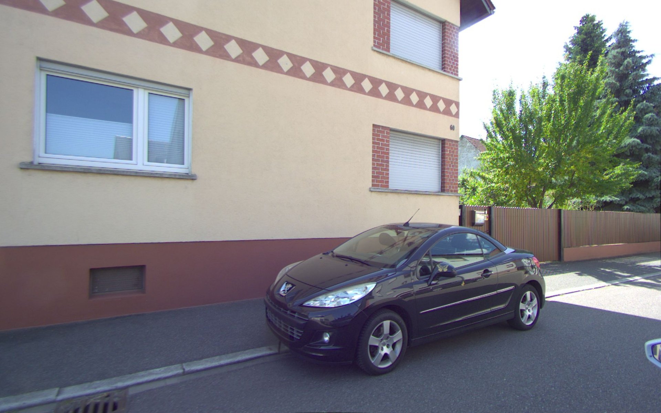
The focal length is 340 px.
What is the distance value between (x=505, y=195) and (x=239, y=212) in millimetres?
10931

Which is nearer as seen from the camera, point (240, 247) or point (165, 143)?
point (165, 143)

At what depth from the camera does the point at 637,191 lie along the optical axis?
1423cm

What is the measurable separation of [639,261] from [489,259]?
35.1 ft

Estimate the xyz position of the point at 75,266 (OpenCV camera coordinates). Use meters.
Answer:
(-3.30, 0.71, 4.34)

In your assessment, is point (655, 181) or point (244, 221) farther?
point (655, 181)

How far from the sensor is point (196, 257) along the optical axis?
16.9 ft

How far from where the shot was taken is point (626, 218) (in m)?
14.0

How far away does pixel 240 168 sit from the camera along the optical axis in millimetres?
5562

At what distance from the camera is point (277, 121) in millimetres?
5890

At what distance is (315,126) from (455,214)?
4.32 meters

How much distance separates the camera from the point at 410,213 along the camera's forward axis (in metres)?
7.67

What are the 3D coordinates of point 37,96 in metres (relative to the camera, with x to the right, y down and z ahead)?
(-3.74, -1.37, 4.28)

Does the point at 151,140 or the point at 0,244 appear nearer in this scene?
the point at 0,244

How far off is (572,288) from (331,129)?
5.95m

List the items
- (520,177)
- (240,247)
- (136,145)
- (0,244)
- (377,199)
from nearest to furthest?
(0,244)
(136,145)
(240,247)
(377,199)
(520,177)

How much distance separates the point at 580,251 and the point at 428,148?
25.9 ft

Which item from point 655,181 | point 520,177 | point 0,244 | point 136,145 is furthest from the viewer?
point 655,181

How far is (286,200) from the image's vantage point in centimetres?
600

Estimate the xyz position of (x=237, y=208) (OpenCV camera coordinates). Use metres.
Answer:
(-1.57, -0.01, 5.54)

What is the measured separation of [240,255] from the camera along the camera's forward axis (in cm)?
557

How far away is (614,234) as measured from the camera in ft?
43.9

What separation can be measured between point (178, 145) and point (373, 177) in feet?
12.2
